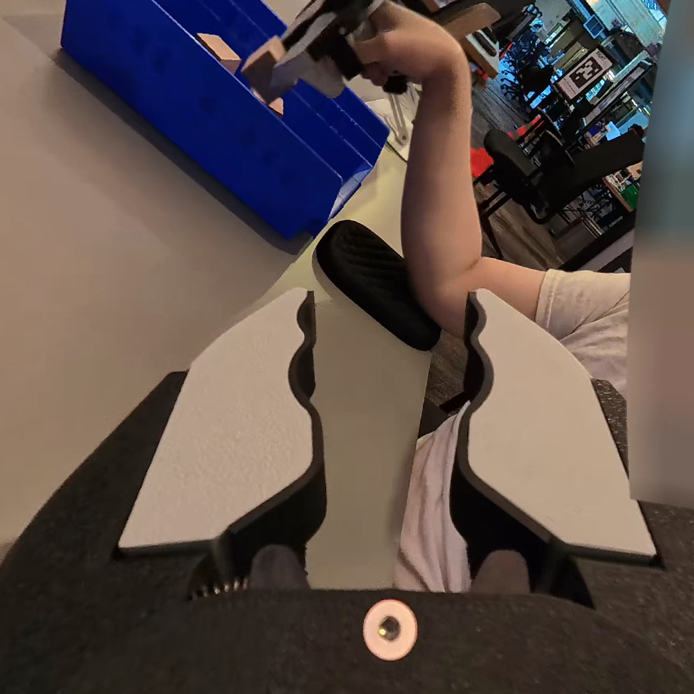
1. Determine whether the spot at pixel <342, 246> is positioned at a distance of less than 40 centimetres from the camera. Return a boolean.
false
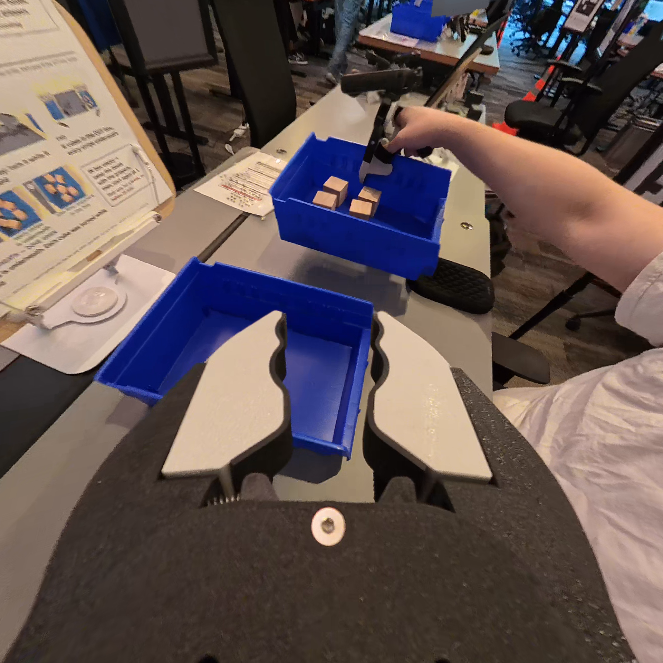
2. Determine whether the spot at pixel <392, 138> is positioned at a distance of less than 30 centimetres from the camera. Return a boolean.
false
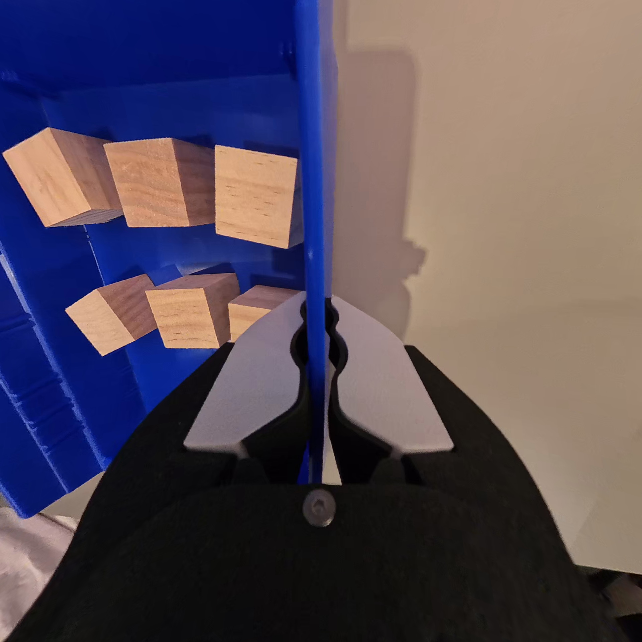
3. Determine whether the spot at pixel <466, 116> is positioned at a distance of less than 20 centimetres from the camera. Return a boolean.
true
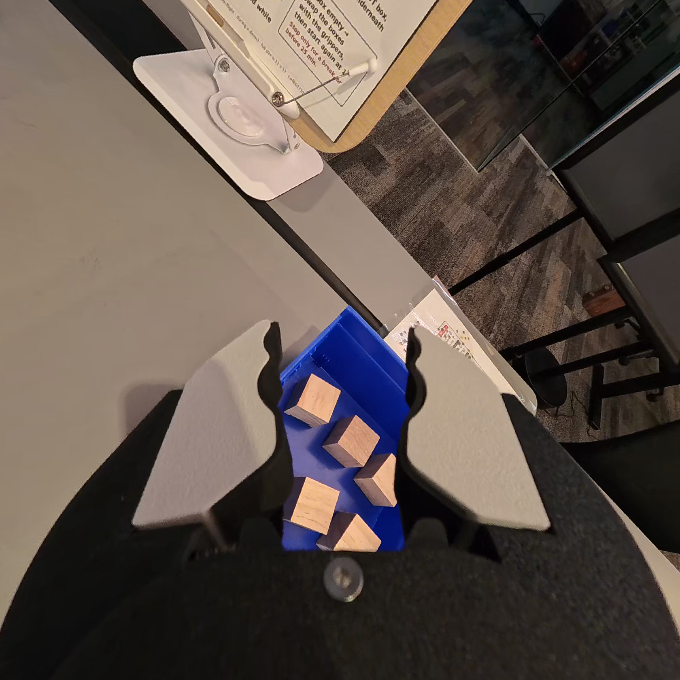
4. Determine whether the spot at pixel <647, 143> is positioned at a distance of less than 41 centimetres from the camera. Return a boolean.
false
